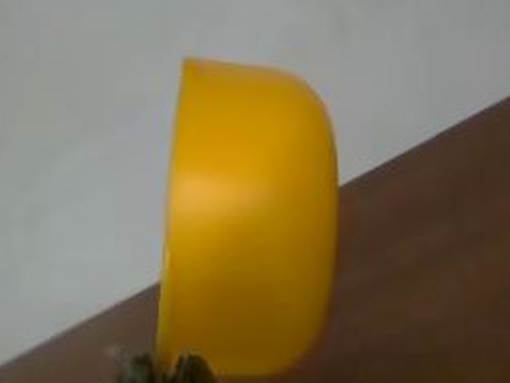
| the bright yellow scoop at (247, 271) actual length | 5.5 centimeters |
